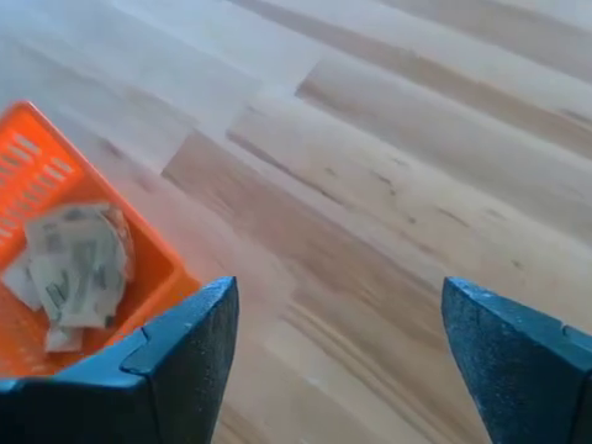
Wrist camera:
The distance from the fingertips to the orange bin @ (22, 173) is 23.3 cm.
